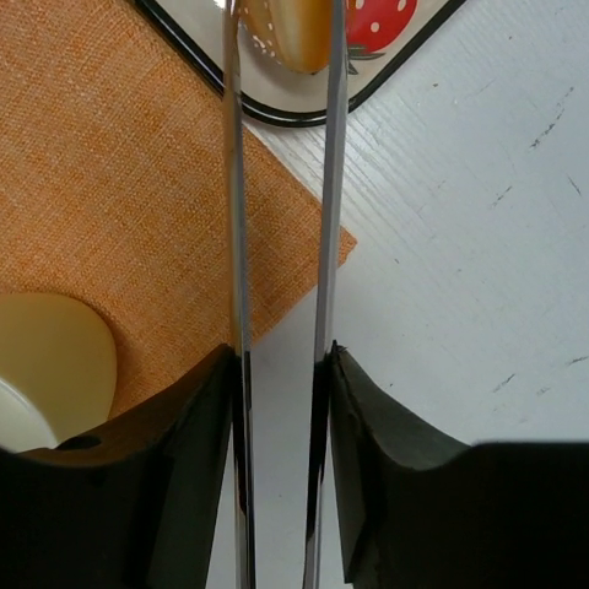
If one person said the round golden bun is left of the yellow cup and another said the yellow cup is left of the round golden bun, which claim would be wrong, the first claim or the second claim?
the first claim
Someone faces the lens and wants the round golden bun. Starting from the yellow cup, which way should they reach, their left or right?
left
